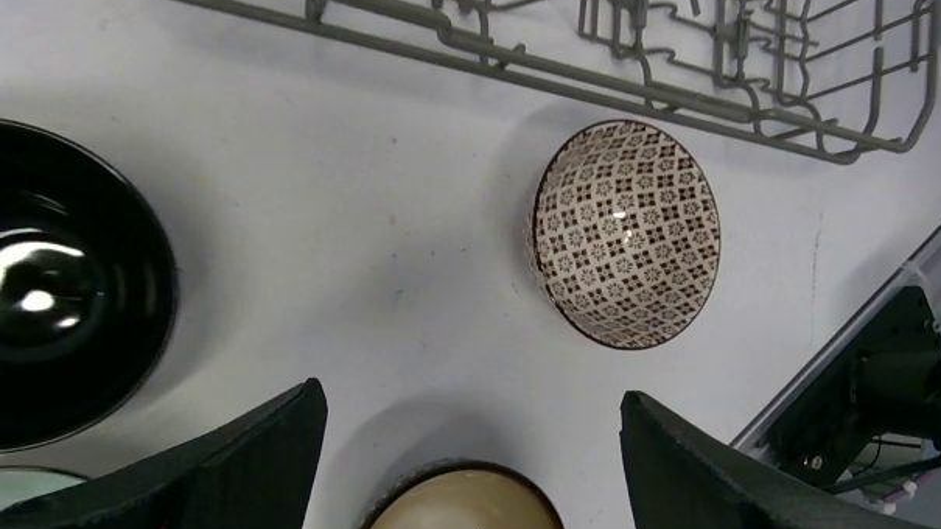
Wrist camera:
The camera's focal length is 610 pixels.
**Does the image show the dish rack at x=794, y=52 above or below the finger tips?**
Above

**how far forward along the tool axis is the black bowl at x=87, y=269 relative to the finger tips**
9.4 cm

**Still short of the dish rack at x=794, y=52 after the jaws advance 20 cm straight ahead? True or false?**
True

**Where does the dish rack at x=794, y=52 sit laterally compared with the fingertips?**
Right 21.7 cm

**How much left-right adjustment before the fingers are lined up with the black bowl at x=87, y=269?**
Left 16.4 cm

